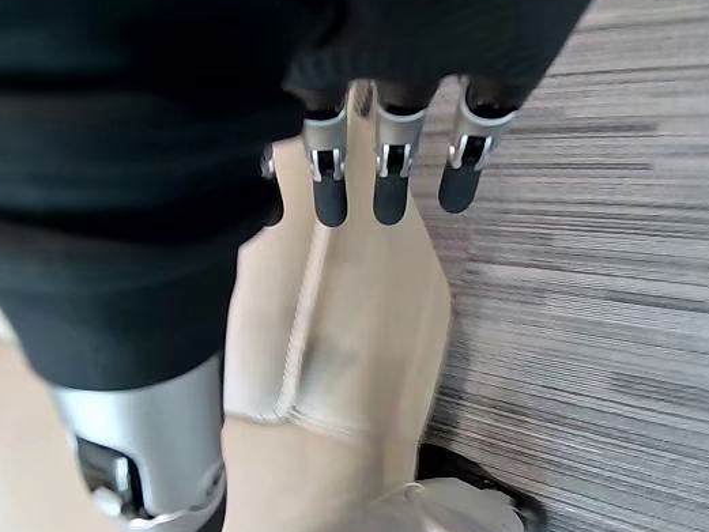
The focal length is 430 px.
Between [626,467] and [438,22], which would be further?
[626,467]

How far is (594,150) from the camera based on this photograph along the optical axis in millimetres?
712

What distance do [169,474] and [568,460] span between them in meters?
0.62

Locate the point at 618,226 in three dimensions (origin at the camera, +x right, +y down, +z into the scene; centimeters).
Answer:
(36.8, -5.2, 65.9)

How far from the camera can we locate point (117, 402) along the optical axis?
0.06 metres

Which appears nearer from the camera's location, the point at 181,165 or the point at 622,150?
the point at 181,165

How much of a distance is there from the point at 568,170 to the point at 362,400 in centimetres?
55.5

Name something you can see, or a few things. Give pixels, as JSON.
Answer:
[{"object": "floor", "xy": [599, 300]}]

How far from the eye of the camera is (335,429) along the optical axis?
12.00 inches

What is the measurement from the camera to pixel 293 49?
0.06m

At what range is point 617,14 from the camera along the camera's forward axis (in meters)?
0.79

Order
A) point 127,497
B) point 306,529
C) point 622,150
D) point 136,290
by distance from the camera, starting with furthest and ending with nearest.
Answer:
point 622,150, point 306,529, point 127,497, point 136,290

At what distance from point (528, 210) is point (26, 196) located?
2.400ft

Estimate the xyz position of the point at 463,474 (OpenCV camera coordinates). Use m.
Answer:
(0.149, 0.286, 0.587)

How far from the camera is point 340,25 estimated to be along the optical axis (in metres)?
0.06

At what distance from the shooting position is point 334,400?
299 millimetres

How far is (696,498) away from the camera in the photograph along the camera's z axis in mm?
520

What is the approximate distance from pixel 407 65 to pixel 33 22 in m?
0.05
